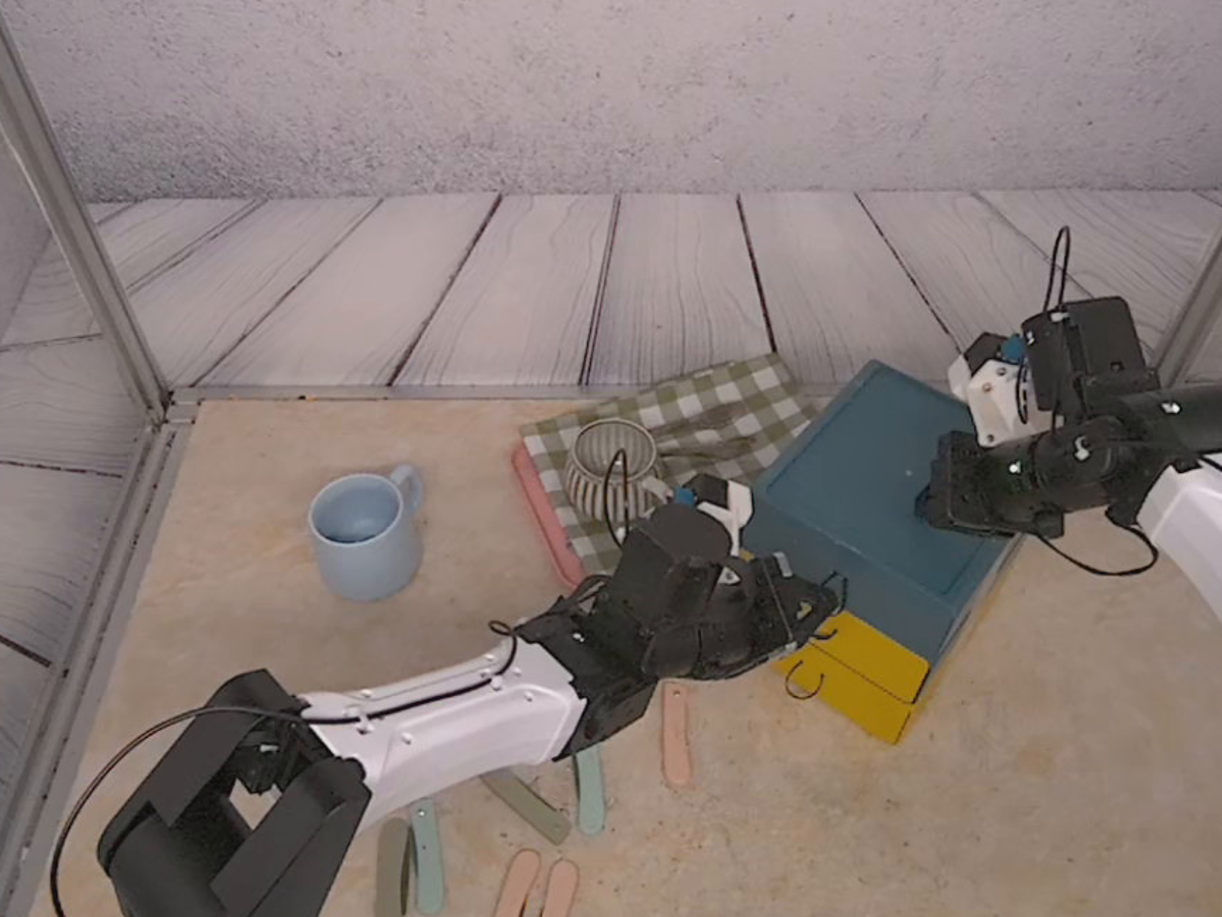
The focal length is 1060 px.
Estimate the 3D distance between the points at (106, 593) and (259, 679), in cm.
67.7
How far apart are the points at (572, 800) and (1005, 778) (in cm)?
38.0
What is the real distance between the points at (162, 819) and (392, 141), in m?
0.726
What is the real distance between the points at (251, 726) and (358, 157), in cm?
70.9
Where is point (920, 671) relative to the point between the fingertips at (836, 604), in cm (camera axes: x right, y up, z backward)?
7.0, -5.5, -1.8
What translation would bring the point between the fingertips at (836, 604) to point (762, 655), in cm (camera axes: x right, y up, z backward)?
-6.9, -2.7, 7.2
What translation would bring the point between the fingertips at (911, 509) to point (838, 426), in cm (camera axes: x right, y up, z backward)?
-4.3, 6.8, -6.6
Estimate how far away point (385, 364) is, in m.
1.245
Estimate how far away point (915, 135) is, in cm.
103.6
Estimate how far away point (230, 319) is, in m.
1.197
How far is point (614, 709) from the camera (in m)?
0.652
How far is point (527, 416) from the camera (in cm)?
121.7
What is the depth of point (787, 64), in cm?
97.5
